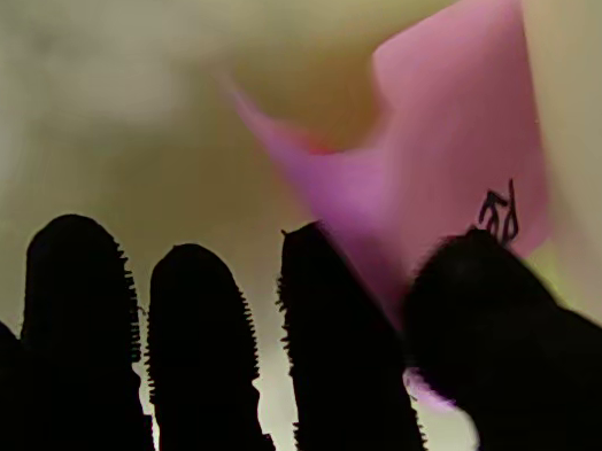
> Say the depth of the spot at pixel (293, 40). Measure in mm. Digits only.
151
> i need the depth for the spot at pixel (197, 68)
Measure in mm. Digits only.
141
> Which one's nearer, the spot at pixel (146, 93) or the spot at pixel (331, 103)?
spot at pixel (146, 93)
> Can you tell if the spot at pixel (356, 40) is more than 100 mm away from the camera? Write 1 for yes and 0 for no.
1
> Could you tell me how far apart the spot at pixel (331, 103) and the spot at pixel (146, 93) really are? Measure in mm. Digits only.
48
